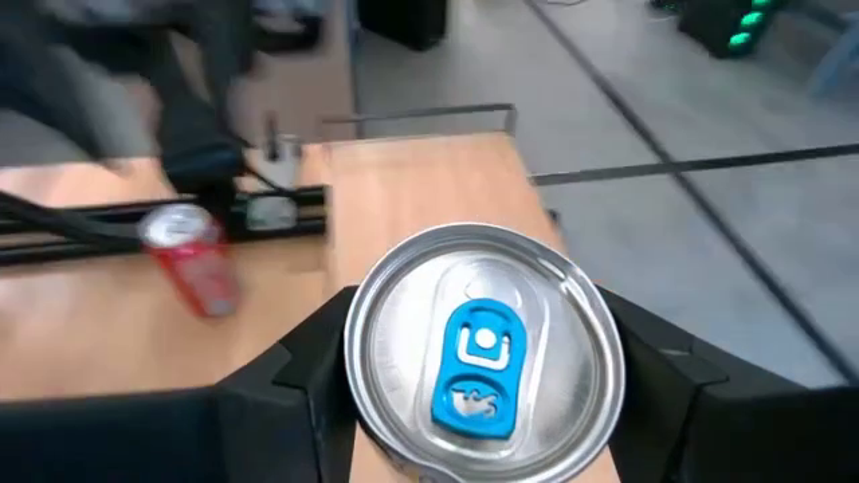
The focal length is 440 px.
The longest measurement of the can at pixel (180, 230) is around 5.1 inches.
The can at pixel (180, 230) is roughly 2.5 inches across.
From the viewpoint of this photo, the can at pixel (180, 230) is 15.9 inches away.
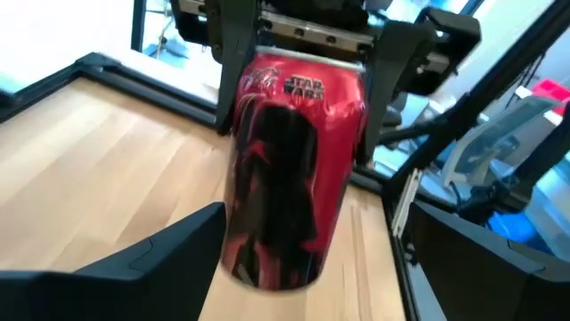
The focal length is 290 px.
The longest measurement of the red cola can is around 4.0 inches.
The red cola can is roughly 2.0 inches across.
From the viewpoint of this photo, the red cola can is 4.2 inches away.
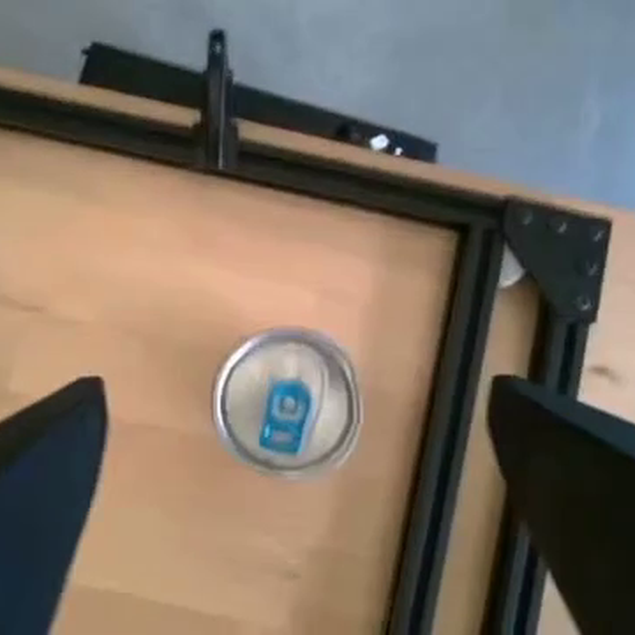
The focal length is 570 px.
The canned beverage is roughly 3.3 inches across.
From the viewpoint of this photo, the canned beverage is 12.7 inches away.
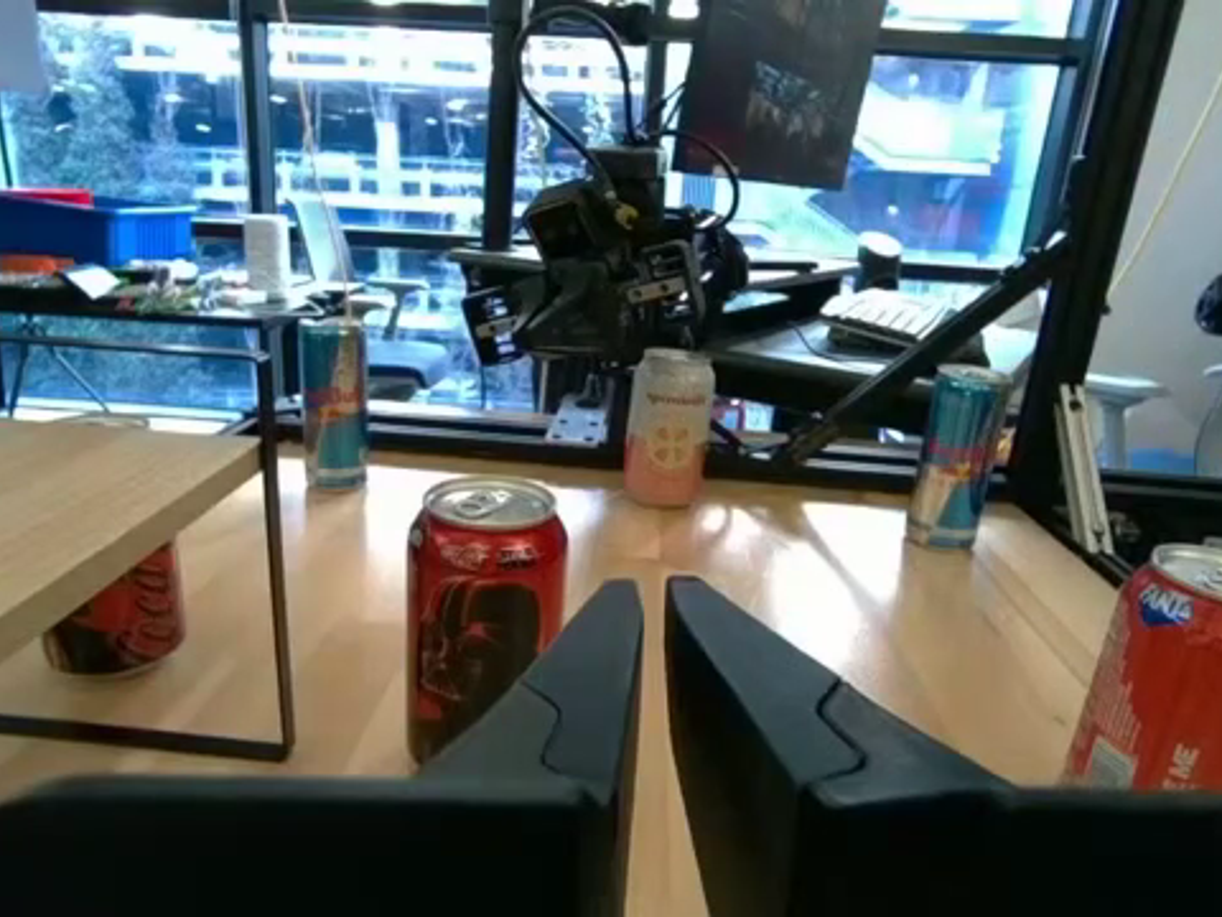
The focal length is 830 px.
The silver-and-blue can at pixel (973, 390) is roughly 2.0 inches across.
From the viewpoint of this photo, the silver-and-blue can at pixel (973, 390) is 23.6 inches away.
